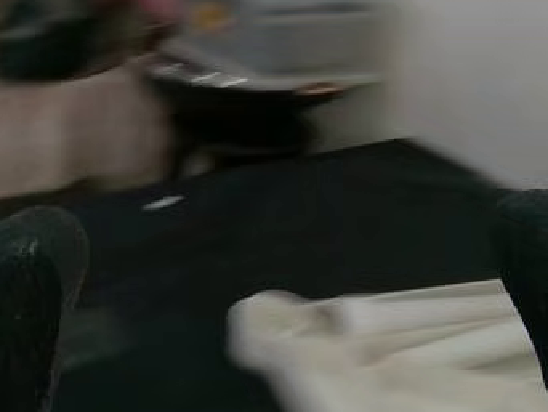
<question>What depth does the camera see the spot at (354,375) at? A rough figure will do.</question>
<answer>Around 55 centimeters.</answer>
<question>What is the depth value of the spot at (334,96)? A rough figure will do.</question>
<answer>Around 97 centimeters.</answer>
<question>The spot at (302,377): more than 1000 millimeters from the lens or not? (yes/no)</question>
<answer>No.</answer>
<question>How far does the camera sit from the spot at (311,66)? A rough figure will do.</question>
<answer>Around 92 centimeters.</answer>
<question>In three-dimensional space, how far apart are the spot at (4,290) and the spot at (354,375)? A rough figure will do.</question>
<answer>Around 50 centimeters.</answer>
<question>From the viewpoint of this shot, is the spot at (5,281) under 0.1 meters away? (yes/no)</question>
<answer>Yes.</answer>
